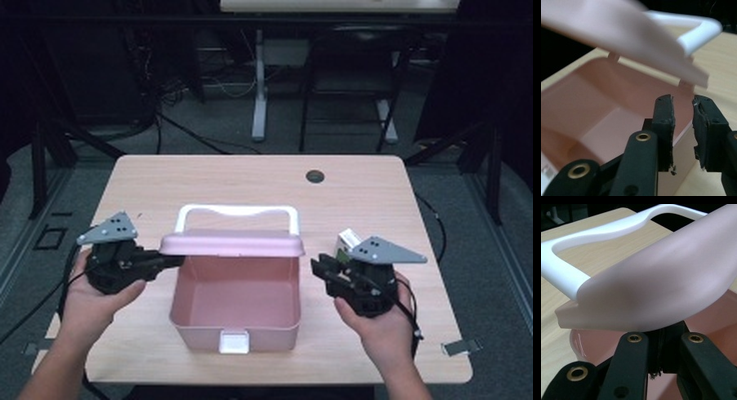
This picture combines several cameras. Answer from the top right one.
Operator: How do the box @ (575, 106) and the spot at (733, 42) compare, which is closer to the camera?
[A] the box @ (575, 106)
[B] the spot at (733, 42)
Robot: A
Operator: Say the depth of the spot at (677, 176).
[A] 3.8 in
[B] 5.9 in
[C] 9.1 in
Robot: C
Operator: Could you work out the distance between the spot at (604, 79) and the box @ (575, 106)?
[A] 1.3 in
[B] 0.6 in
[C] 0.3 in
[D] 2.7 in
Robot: D
